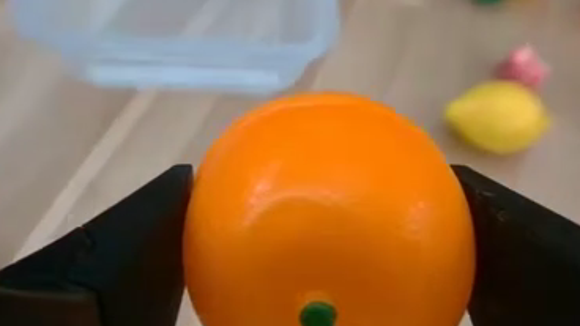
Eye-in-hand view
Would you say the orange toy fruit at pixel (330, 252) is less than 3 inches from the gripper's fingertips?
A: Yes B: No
A
